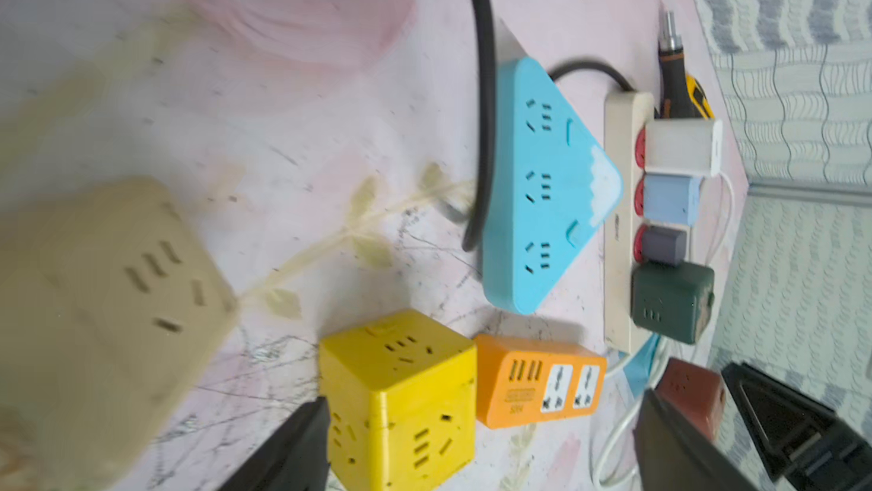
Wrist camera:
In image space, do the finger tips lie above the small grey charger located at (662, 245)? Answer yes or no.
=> no
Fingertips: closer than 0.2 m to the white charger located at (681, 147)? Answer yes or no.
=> no
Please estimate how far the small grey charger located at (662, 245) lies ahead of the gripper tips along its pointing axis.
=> 26.1 cm
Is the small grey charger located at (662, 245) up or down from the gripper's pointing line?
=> down
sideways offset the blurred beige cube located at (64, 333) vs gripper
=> left: 9.3 cm
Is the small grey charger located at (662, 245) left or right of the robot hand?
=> right
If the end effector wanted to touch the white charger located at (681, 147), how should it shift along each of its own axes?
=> right: 17.7 cm, down: 3.6 cm and forward: 27.5 cm
